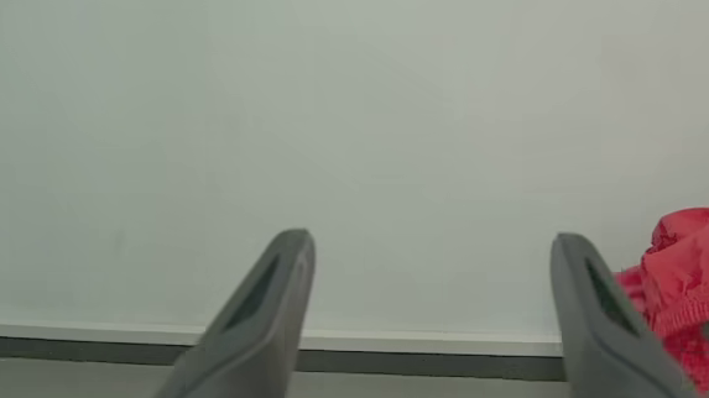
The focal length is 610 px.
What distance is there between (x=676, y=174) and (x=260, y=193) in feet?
1.63

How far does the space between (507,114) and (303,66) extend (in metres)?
0.23

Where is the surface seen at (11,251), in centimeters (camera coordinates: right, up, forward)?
(-48.0, -7.4, 91.8)

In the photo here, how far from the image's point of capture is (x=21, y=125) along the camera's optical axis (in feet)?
2.68

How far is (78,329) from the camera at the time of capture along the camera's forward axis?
3.124ft

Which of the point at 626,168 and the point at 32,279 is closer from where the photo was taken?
the point at 626,168

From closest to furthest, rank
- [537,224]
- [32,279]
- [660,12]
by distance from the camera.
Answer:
[660,12] < [537,224] < [32,279]

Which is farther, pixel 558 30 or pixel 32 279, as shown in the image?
pixel 32 279

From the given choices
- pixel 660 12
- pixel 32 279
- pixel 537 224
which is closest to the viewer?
pixel 660 12

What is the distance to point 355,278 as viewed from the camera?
808mm

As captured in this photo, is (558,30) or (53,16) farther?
(53,16)

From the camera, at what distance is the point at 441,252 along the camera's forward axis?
76.2 centimetres

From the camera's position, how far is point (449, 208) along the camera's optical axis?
0.73m

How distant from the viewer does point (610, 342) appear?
0.08 metres

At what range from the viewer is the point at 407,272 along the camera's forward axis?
0.79m

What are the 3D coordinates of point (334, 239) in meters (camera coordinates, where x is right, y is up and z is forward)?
(-0.026, -0.051, 0.786)

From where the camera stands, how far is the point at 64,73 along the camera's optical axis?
0.77 m

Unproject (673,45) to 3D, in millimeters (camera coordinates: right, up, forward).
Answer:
(326, 160, 587)

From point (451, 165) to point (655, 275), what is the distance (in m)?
0.37

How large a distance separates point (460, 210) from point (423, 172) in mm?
66

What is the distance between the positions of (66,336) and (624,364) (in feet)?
3.31

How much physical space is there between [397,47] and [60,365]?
28.49 inches

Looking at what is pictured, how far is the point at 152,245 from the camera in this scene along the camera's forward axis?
2.808 feet
